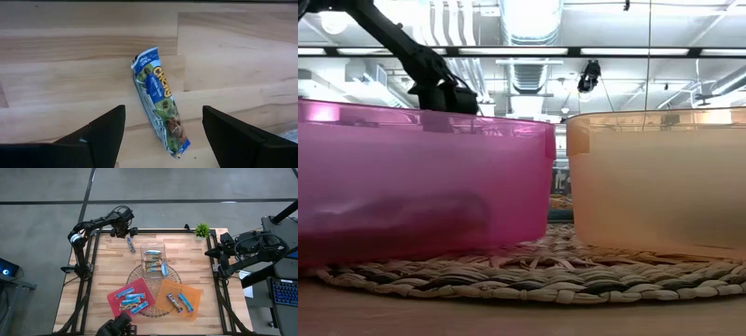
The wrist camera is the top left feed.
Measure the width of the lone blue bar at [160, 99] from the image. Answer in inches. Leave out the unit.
1.4
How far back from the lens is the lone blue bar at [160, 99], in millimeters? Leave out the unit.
152
